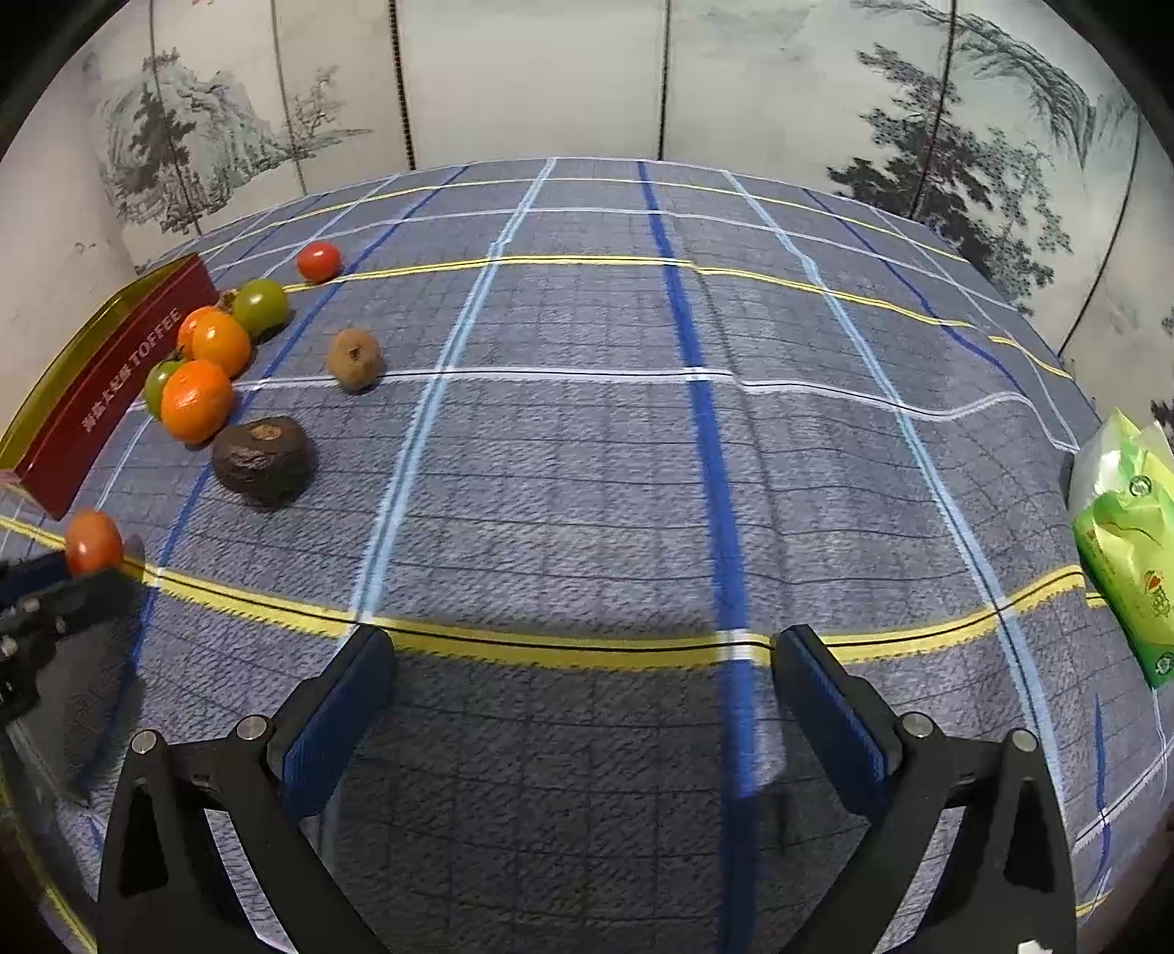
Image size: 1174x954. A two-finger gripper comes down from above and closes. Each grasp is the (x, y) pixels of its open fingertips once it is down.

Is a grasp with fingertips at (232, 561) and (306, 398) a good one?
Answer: Yes

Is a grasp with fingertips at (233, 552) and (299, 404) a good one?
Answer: Yes

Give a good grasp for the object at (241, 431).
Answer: [[215, 522], [328, 420]]

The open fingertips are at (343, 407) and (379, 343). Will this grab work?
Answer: Yes

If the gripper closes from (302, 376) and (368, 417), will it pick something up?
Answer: No

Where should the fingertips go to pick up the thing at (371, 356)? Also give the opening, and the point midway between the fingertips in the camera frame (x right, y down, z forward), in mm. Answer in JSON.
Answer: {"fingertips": [[312, 396], [406, 350]], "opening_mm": 46, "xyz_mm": [-97, -54, 172]}

